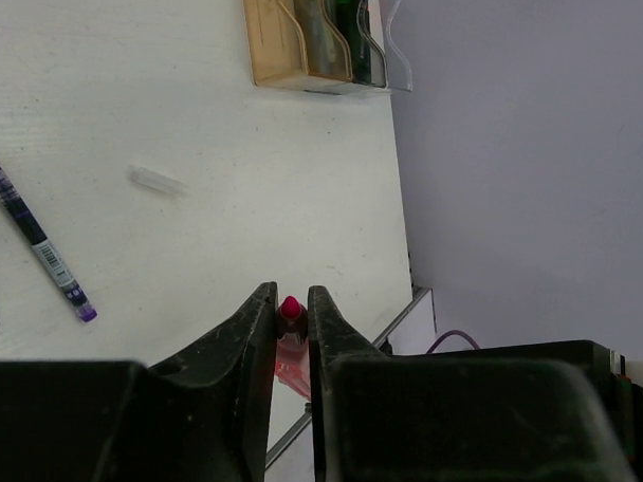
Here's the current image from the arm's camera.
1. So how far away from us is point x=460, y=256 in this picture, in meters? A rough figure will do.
0.73 meters
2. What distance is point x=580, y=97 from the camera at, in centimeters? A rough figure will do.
57 centimeters
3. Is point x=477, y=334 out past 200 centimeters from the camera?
no
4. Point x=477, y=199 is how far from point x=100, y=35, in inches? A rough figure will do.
23 inches
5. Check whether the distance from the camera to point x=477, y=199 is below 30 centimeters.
no
